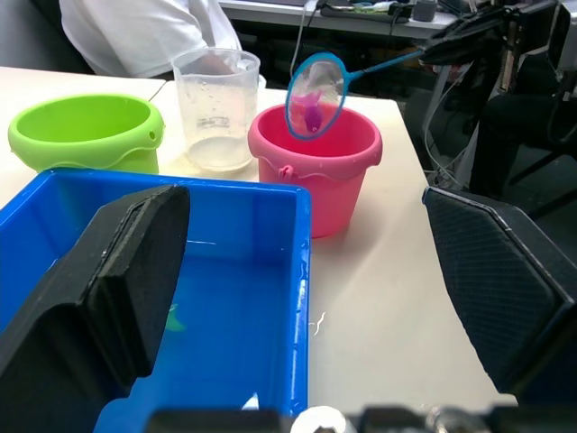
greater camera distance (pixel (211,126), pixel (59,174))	Pixel (211,126).
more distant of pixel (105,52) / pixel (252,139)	Pixel (105,52).
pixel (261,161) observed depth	281 millimeters.
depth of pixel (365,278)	294 millimeters.
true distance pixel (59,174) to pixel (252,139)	142 millimeters.
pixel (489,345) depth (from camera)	70 millimeters.
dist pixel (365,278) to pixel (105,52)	766 millimeters.
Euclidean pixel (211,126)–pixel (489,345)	348 millimeters.
